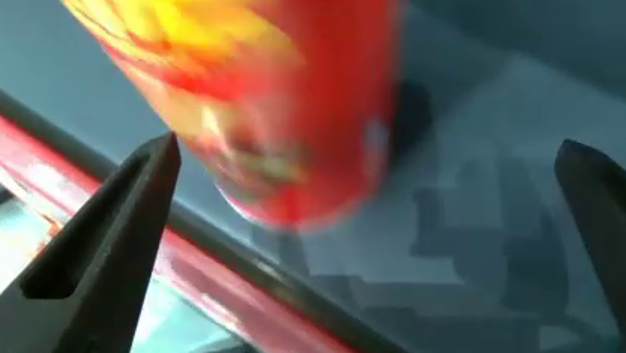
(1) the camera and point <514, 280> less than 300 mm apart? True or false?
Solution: true
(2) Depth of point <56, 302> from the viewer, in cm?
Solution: 7.4 cm
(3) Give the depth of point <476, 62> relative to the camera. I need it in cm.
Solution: 19.3 cm
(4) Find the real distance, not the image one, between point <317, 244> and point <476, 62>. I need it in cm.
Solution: 9.6 cm
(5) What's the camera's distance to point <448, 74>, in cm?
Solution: 19.2 cm
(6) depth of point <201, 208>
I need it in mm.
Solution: 184 mm
